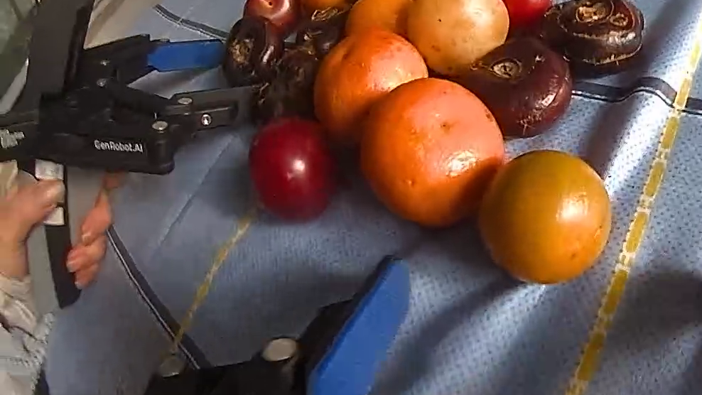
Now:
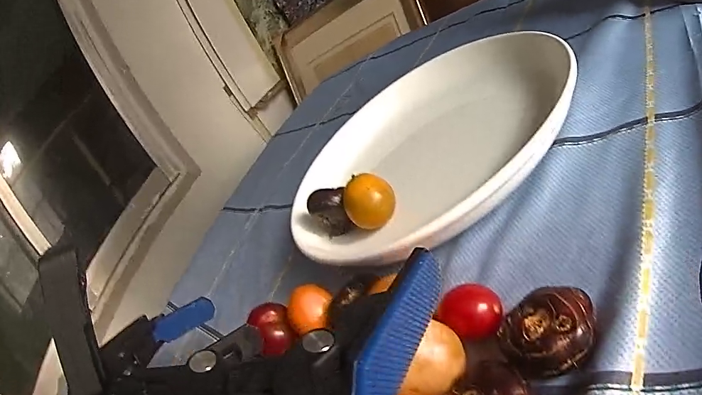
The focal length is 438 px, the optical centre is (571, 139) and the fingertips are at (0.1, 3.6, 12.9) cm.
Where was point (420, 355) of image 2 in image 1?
[458, 12]
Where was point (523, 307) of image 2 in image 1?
[579, 0]
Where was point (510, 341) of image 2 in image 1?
[560, 22]
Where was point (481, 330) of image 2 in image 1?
[528, 12]
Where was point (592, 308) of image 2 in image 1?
[645, 27]
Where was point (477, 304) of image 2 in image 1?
out of view
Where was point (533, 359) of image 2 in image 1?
[581, 40]
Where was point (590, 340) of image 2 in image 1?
[639, 49]
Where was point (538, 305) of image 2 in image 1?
out of view
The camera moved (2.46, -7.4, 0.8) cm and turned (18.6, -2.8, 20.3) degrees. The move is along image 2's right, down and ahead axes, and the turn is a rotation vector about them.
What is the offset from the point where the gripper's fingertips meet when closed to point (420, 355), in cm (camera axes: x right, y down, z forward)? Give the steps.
Same point in image 1: (458, 12)
Lens distortion: too large to triangulate
Estimated depth ≈ 15.9 cm
Right of the camera ≈ -6.3 cm
Down from the camera ≈ 9.0 cm
Offset = (right, down, depth) - fingertips = (-6.3, 9.0, 15.9) - (0.1, 3.6, 12.9) = (-6.4, 5.4, 3.0) cm
Is that point where the fingertips would close? no
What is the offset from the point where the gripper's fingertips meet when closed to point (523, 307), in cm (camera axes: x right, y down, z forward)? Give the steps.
Same point in image 1: (579, 0)
Lens distortion: too large to triangulate
Estimated depth ≈ 18.1 cm
Right of the camera ≈ -2.1 cm
Down from the camera ≈ 7.3 cm
Offset = (right, down, depth) - fingertips = (-2.1, 7.3, 18.1) - (0.1, 3.6, 12.9) = (-2.2, 3.7, 5.2) cm
Is that point where the fingertips would close? no
